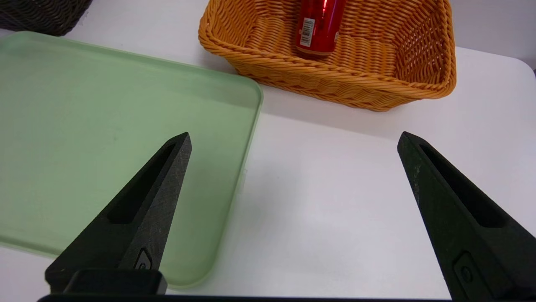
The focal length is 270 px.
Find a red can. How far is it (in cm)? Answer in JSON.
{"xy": [320, 13], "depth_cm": 34.6}
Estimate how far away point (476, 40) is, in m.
0.433
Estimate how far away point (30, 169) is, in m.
0.314
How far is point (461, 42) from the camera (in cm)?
44.2
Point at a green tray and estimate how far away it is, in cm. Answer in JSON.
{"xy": [97, 102], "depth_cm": 35.9}
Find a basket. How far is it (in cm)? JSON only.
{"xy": [387, 68], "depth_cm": 40.0}
